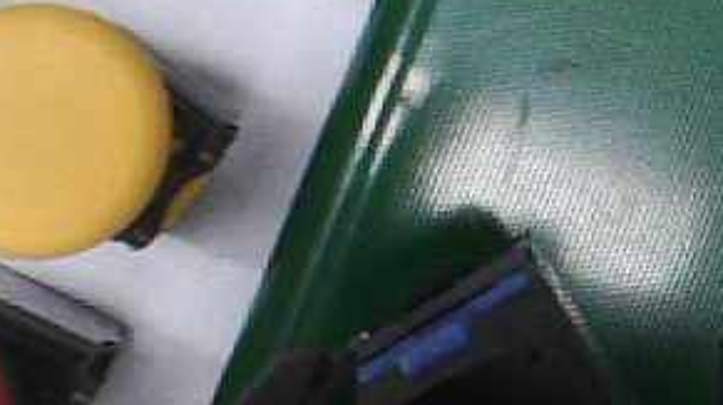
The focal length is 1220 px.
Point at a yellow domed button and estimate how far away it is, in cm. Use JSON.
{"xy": [38, 122], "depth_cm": 18.2}
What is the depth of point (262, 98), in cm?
25.8
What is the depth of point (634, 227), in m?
0.20
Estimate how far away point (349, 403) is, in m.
0.12
